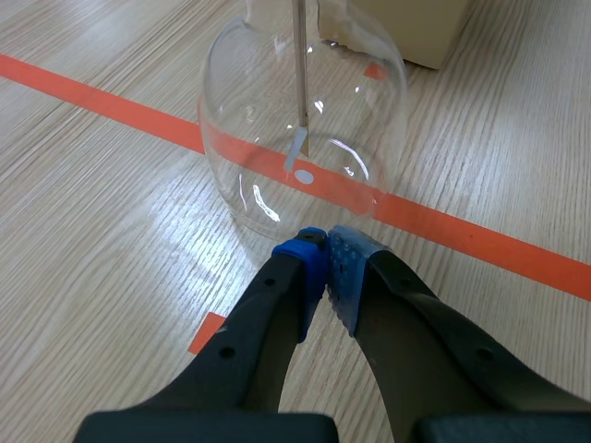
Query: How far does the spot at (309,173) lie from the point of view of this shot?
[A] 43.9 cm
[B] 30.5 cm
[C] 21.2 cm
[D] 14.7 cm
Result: C
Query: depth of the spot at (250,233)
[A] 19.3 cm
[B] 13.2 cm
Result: A
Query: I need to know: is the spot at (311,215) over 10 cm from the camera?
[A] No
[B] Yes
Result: B
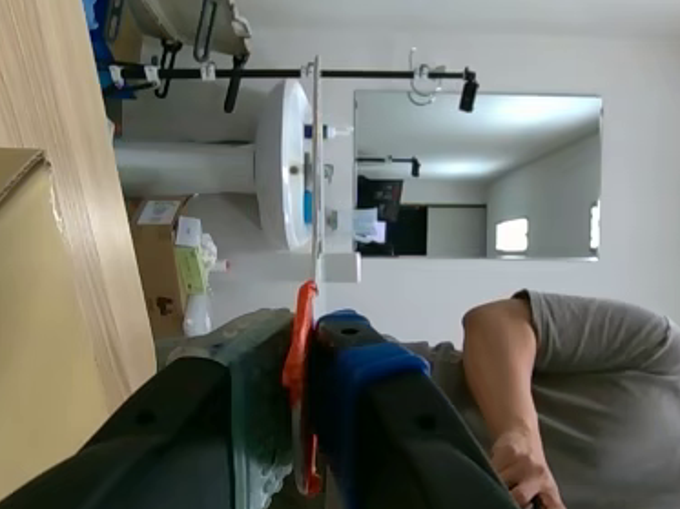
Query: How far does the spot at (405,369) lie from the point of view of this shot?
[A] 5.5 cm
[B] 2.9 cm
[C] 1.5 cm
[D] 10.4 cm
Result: D
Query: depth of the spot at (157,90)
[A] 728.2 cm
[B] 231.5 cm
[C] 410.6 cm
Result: B
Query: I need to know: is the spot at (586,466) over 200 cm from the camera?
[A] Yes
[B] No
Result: B
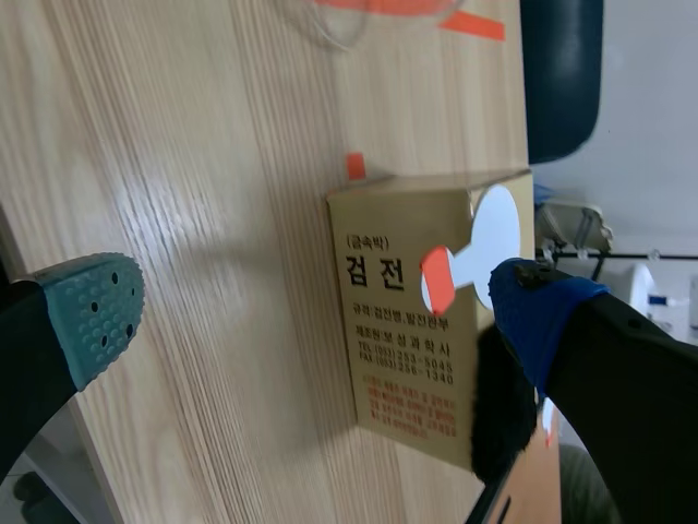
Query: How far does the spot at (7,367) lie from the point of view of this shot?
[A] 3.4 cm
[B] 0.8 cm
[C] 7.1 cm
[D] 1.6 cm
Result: C
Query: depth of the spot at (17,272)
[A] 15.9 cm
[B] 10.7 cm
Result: A
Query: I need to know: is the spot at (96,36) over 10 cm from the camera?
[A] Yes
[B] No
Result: A
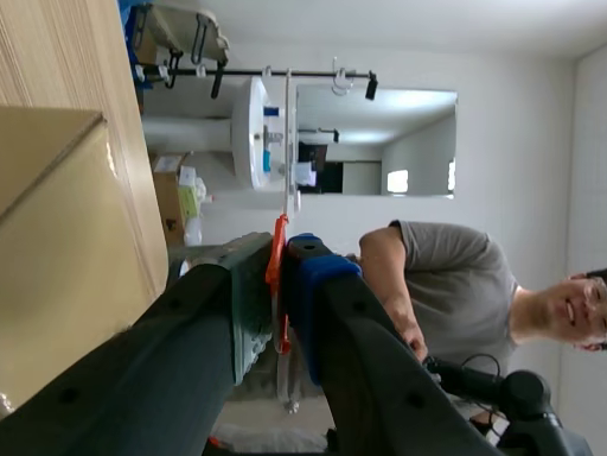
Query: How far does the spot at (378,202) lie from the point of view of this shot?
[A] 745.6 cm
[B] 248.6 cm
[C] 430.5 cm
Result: B
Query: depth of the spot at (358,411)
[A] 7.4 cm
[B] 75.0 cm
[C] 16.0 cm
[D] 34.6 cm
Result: A
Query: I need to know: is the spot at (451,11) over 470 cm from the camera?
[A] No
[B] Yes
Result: A
